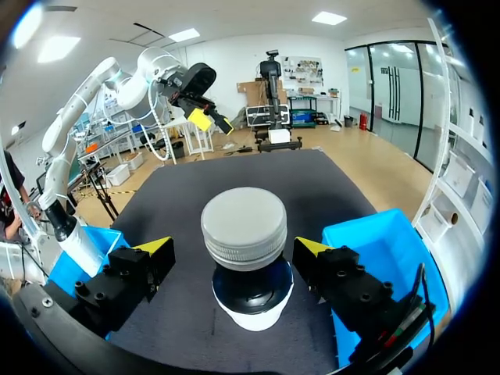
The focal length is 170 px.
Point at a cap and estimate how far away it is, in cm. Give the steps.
Position in the image: (244, 220)
Endpoints: (204, 235), (286, 223)
Apparent size = √((286 − 204)² + (235 − 223)²) = 83 px
Real size ≈ 3.4 cm
Depth = focal length × real size ÷ apparent size = 170 × 3.4 ÷ 83 = 7.0 cm
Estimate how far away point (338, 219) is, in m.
0.295
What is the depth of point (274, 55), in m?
1.831
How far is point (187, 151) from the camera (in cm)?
304.7
